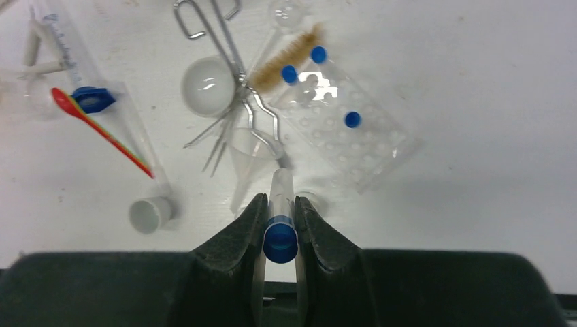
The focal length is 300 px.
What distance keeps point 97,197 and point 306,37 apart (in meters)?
0.345

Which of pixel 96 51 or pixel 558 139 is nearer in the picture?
pixel 558 139

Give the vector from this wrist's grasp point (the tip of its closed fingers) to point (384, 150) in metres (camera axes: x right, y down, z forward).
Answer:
(0.108, -0.031, 0.168)

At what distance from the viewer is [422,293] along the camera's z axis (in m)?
0.031

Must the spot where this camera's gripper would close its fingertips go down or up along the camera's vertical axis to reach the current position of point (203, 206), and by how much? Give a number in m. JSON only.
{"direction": "down", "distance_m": 0.036}

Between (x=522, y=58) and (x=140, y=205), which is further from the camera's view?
(x=140, y=205)

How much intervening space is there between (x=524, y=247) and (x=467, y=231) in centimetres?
5.6

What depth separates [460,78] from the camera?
294mm

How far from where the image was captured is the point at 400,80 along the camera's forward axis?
30.5cm

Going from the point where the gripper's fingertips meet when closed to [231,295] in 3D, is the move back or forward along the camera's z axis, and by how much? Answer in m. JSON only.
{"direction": "back", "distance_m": 0.098}

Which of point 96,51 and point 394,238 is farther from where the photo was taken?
point 96,51

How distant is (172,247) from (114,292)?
0.392 m

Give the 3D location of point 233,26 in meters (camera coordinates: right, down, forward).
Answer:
(-0.060, -0.154, 0.333)

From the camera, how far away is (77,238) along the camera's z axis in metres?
0.417

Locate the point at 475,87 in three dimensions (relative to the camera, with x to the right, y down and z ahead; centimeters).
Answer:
(18.9, -7.5, 29.2)

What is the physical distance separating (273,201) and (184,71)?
0.900ft

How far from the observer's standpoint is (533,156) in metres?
0.289

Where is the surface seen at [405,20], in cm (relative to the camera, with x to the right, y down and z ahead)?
(12.1, -14.5, 29.7)

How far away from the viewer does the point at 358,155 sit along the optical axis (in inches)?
12.74

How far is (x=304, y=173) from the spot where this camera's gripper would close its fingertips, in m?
0.190

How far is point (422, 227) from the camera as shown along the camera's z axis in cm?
32.0

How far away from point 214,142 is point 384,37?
0.726ft

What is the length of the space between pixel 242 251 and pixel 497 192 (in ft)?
1.048

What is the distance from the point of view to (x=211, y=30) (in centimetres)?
33.9

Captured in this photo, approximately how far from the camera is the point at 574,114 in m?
0.278
